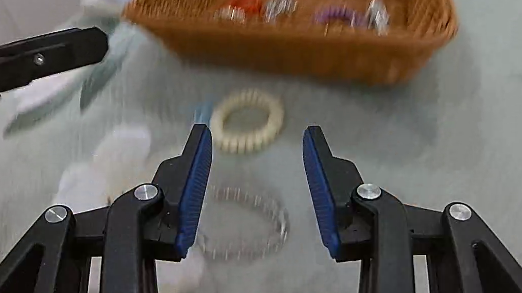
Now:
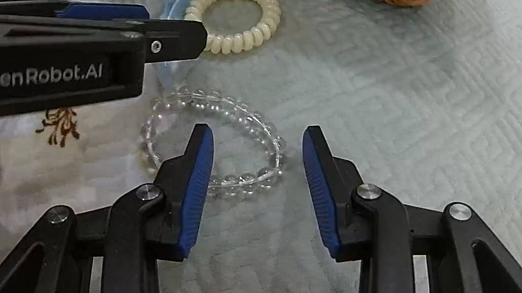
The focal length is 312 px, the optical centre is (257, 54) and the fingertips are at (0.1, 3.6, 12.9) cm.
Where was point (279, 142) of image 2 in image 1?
[284, 213]
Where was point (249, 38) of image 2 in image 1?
[259, 137]
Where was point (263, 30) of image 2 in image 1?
[270, 128]
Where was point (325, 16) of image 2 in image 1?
[321, 110]
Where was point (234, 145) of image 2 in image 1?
[246, 222]
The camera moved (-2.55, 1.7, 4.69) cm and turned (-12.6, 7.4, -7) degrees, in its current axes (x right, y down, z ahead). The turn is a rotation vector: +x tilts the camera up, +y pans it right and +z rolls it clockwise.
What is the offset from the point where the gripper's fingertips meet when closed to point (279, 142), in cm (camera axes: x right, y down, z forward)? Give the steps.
In image 1: (284, 213)
Lens distortion: large, but it has little effect on this depth
With the camera's turn undone = (284, 213) rotated by (12.6, -7.4, 7) degrees = (229, 134)
Disparity in x = 229 - 279 = -50 px
Pixels from centre = 229 - 257 = -28 px
Depth = (focal length * move right - pixels from centre * move ahead) / disparity = (312 * (-2.55) - (-28) * 4.69) / (-50) = (-795.6 - (-131.32)) / (-50) = -664.28 / (-50) = 13.3 cm
Right of the camera ~ 1.0 cm
Down from the camera ~ 3.9 cm
From the fingertips = (right, down, depth) - fingertips = (1.0, 3.9, 13.3) - (0.1, 3.6, 12.9) = (0.9, 0.3, 0.4) cm
Would closing now pinch that exact spot? yes
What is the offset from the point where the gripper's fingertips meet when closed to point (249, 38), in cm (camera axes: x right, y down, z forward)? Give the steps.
In image 1: (259, 137)
Lens distortion: small
With the camera's turn undone = (259, 137) rotated by (12.6, -7.4, 7) degrees = (213, 64)
Disparity in x = 213 - 249 = -36 px
Pixels from centre = 213 - 257 = -44 px
Depth = (focal length * move right - pixels from centre * move ahead) / disparity = (312 * (-2.55) - (-44) * 4.69) / (-36) = (-795.6 - (-206.36)) / (-36) = -589.24 / (-36) = 16.4 cm
Right of the camera = (x - centre x) * depth / focal length = (249 - 257) * 16.4 / 312 = -0.4 cm
Down from the camera = (y - centre y) * depth / focal length = (38 - 54) * 16.4 / 312 = -0.8 cm
From the fingertips = (right, down, depth) - fingertips = (-0.4, -0.8, 16.4) - (0.1, 3.6, 12.9) = (-0.5, -4.4, 3.5) cm
Would closing now pinch that exact spot? no
